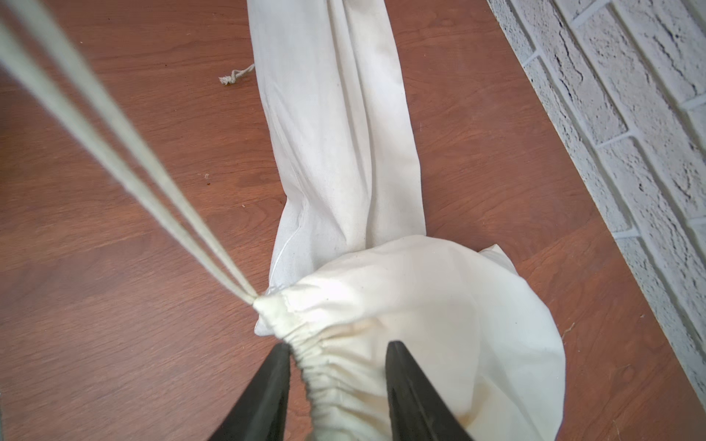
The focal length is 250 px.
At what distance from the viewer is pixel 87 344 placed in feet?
0.633

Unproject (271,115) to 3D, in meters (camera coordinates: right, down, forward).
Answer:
(-0.050, -0.068, 0.177)

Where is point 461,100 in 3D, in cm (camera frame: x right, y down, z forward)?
(18.3, -16.6, 37.8)

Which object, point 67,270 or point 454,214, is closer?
point 67,270

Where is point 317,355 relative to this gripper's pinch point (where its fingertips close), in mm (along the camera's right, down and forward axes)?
(-12, 6, 14)

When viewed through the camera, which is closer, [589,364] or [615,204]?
[589,364]

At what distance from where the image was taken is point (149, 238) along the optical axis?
0.223 meters

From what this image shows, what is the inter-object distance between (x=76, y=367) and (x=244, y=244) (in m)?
0.146

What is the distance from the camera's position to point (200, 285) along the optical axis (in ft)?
0.734

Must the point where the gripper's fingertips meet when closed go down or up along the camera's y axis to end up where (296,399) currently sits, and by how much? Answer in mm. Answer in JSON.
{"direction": "down", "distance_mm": 101}

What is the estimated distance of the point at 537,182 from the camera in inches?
14.75

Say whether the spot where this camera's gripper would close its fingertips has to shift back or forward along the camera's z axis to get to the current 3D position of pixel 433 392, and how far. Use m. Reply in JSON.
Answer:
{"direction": "back", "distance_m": 0.027}

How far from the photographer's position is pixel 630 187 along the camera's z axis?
36.8 cm

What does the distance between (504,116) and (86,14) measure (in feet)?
1.802

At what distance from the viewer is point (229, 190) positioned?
25.2 centimetres

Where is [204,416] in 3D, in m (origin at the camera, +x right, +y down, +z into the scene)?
(-0.111, 0.151, 0.201)

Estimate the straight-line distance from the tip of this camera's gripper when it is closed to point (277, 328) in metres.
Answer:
0.033

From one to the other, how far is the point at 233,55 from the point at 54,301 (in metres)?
0.279

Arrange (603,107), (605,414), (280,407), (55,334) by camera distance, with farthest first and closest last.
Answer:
1. (603,107)
2. (605,414)
3. (55,334)
4. (280,407)

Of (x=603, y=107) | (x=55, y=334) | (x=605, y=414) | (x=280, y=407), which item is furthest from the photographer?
(x=603, y=107)

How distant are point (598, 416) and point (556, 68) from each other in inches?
18.40

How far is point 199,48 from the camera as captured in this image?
0.934 ft

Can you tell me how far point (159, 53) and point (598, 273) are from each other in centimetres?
62.8

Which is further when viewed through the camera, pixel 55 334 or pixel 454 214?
pixel 454 214

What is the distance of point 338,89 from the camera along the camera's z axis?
15.8 cm

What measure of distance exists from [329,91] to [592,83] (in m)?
0.461

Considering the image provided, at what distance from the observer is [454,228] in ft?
1.025
